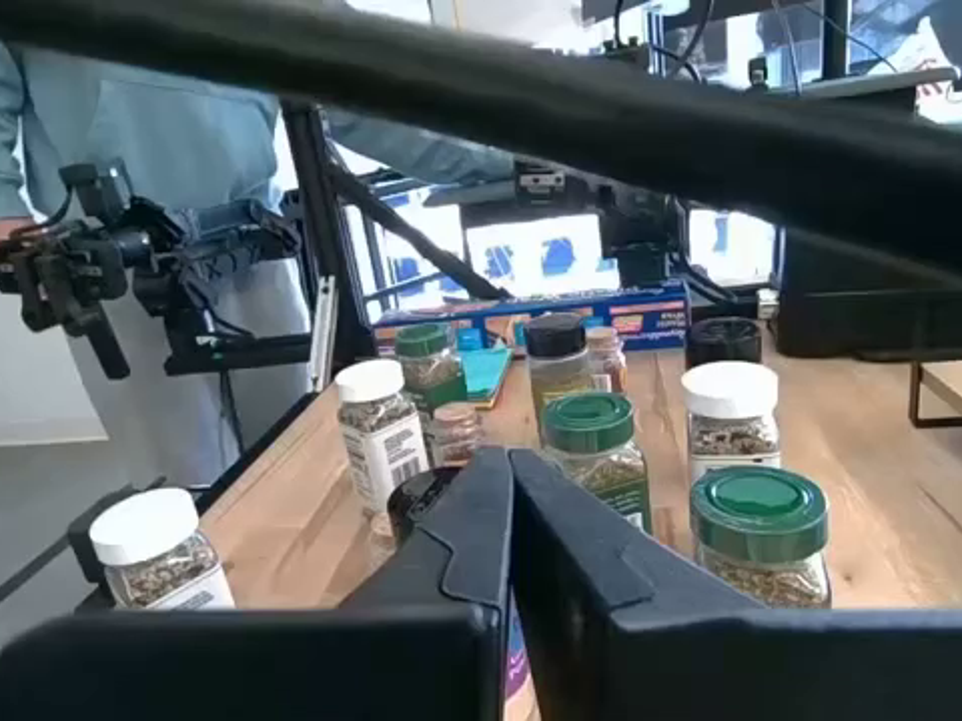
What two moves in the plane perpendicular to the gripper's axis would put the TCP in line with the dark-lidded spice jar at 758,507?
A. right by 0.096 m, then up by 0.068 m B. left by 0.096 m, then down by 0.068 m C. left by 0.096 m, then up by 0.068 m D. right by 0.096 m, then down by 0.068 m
D
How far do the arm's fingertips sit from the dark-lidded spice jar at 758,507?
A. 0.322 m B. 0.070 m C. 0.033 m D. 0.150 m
D
